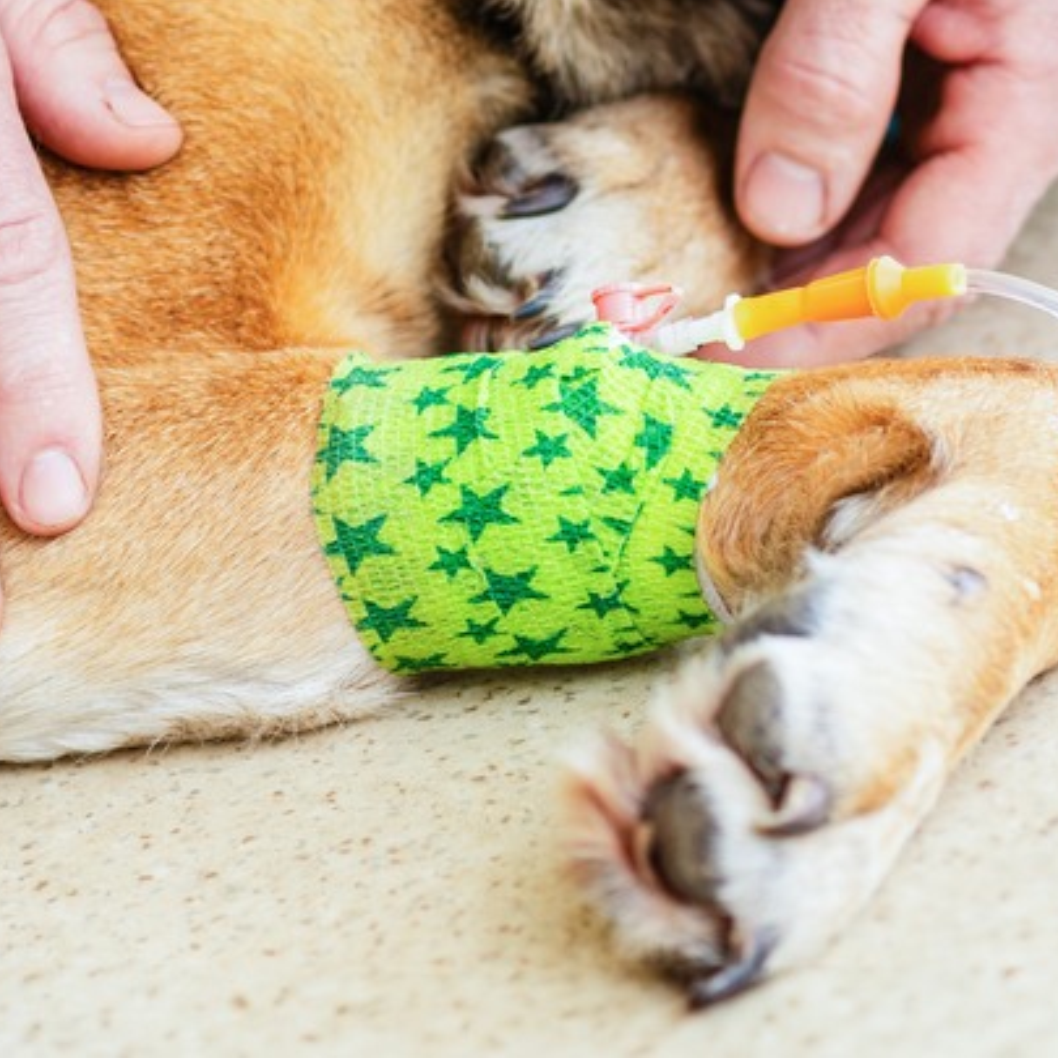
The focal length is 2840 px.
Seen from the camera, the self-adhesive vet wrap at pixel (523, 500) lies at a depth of 0.48 meters.
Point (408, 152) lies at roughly 0.59 meters from the camera.
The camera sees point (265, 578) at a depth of 0.50 meters.
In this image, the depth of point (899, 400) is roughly 0.48 meters.
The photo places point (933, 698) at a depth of 0.43 meters.
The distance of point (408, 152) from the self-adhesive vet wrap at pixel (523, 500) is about 0.14 meters.
